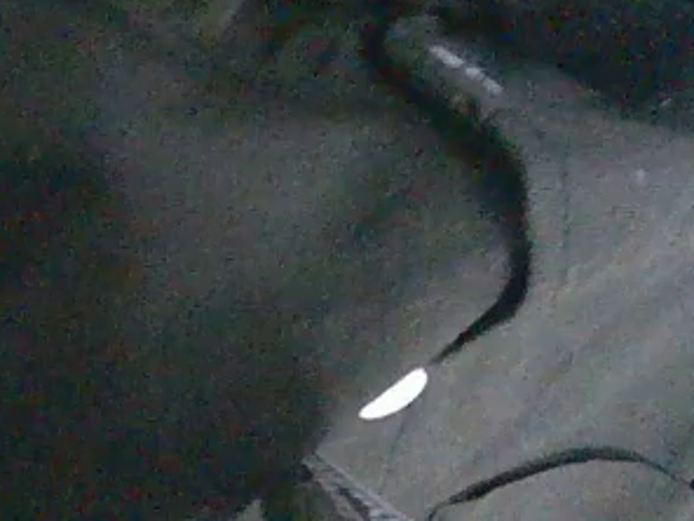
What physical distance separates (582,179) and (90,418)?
7.6 cm

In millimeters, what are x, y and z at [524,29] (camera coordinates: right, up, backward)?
(25, 34, -166)

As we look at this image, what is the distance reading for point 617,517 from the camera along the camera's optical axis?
0.893 ft

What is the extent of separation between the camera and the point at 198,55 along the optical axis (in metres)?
0.14

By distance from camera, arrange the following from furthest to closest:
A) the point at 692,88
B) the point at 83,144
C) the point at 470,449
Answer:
1. the point at 470,449
2. the point at 692,88
3. the point at 83,144

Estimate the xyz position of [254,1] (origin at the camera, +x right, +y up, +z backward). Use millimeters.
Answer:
(-13, 34, -138)

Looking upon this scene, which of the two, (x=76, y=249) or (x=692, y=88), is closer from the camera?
(x=76, y=249)

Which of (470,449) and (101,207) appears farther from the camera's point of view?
(470,449)

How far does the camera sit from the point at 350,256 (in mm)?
139

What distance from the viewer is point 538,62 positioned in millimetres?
165

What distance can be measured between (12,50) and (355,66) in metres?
0.05

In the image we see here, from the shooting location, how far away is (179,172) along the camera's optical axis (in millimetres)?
131

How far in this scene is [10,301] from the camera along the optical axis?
13.6cm

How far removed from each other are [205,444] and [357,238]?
0.04 m

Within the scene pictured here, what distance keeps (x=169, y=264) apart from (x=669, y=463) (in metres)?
0.18

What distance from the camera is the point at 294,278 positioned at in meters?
0.14

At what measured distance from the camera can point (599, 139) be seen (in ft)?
0.51

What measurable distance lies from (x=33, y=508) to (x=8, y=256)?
37 millimetres

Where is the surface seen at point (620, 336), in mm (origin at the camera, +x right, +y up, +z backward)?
(53, -16, -221)

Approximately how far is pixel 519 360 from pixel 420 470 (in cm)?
2.8

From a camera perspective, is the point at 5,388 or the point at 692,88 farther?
the point at 692,88

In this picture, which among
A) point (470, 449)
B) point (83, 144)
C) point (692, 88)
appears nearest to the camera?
point (83, 144)

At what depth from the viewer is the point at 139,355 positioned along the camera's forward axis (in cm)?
13.5
